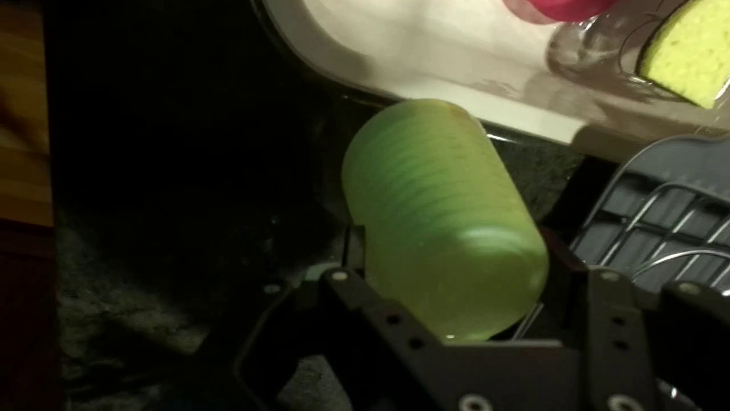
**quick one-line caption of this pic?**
A robot gripper at a green plastic cup on a dark counter, next to a pale tray and a wire rack.

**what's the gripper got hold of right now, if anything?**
It has a translucent lime-green plastic cup between its fingers.

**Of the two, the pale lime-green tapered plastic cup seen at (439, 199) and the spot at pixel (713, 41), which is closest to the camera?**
The pale lime-green tapered plastic cup seen at (439, 199).

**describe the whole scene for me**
A black gripper is at a translucent green cup lying over a dark, mottled countertop. Behind it is a pale tray with a yellow sponge and something pink near the top edge, and a grey item with a metal wire rack sits to the right. The lighting is dim, with brown wood visible at the far left.

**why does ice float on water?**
Water expands as it freezes, so ice is less dense than liquid water.

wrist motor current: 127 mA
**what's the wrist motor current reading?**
127 mA

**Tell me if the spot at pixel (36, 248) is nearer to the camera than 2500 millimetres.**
Yes.

